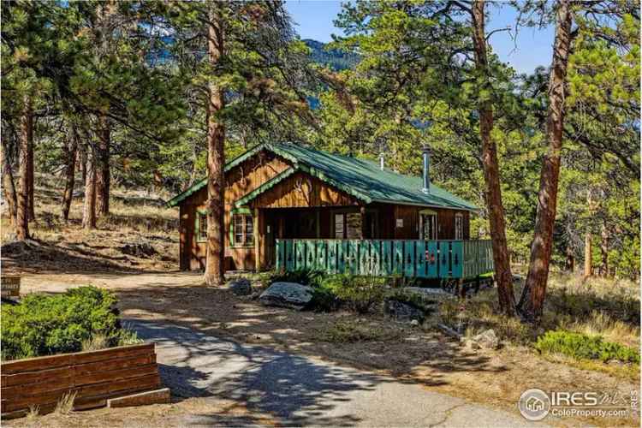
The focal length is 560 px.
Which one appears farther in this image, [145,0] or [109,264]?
[109,264]

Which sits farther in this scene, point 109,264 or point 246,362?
point 109,264

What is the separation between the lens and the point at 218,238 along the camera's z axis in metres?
18.1

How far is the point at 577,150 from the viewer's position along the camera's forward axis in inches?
553

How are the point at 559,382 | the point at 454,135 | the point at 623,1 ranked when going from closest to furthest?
the point at 559,382, the point at 623,1, the point at 454,135

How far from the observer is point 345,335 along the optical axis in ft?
37.3

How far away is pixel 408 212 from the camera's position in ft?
74.7

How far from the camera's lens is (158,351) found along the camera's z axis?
938 centimetres

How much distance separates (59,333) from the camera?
6.73m

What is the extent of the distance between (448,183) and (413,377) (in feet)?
88.4

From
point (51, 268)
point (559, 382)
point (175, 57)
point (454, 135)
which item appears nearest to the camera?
point (559, 382)

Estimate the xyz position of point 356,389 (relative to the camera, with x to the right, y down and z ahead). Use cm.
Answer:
(51, 252, 809)

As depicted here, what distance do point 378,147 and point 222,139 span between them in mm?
21095

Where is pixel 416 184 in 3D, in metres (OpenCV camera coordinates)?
(4.60, -1.42, 27.19)

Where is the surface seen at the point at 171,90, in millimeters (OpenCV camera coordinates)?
(-2776, -2299, 10477)

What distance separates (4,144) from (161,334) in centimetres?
437

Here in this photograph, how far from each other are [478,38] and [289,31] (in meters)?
5.66

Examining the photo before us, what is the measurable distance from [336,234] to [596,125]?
10848 millimetres

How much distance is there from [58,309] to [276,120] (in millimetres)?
10156

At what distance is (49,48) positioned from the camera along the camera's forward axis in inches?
350

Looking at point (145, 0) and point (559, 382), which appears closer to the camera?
point (559, 382)

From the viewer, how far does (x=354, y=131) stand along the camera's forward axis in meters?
37.1

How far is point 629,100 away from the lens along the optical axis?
10148mm
